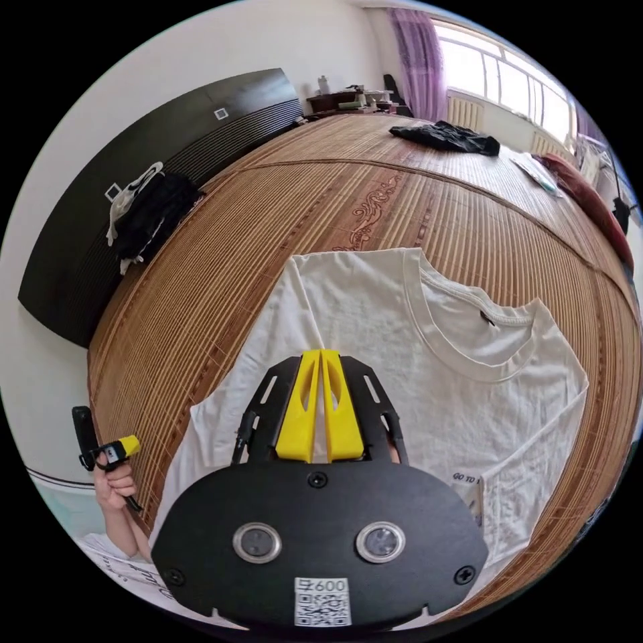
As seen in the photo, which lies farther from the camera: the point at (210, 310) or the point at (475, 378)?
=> The point at (210, 310)
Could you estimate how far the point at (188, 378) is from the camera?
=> 0.273 m
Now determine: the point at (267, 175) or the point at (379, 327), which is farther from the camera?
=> The point at (267, 175)
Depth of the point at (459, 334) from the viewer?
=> 0.189 m
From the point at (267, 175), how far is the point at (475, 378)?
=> 0.711 m
